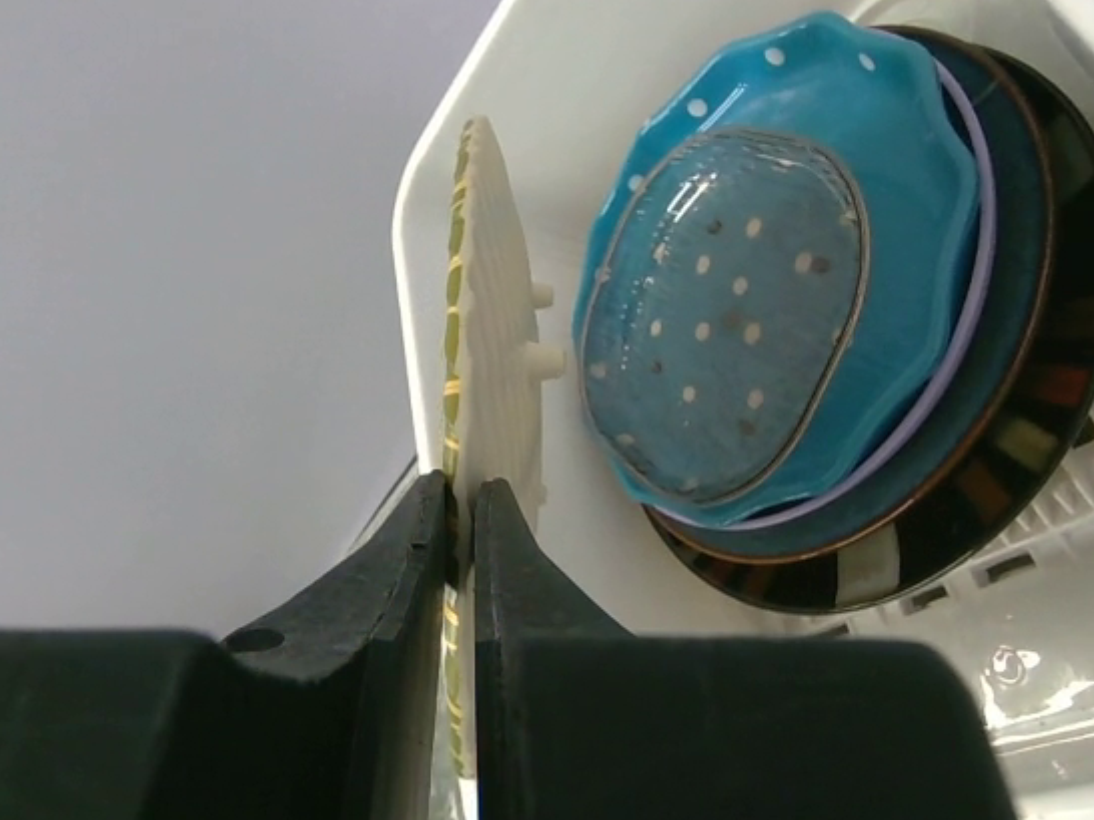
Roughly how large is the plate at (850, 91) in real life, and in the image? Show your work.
Real span ≈ 18.2 cm
Edges: (688, 512), (863, 30)
Apparent span = sqrt((863 - 688)^2 + (512 - 30)^2) = 513 px
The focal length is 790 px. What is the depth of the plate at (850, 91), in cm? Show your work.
Distance = focal length * real span / apparent span = 790 * 18.2 / 513 = 28.0 cm
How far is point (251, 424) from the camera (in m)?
0.669
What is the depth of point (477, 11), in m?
0.429
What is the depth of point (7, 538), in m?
0.714
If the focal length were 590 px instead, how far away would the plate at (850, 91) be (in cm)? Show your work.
Distance = focal length * real span / apparent span = 590 * 18.2 / 513 = 20.9 cm
